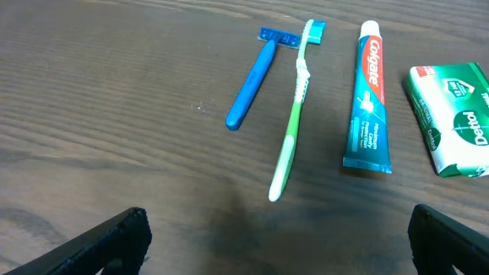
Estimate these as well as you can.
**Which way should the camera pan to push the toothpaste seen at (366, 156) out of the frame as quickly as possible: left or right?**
left

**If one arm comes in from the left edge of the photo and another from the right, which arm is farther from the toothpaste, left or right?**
left

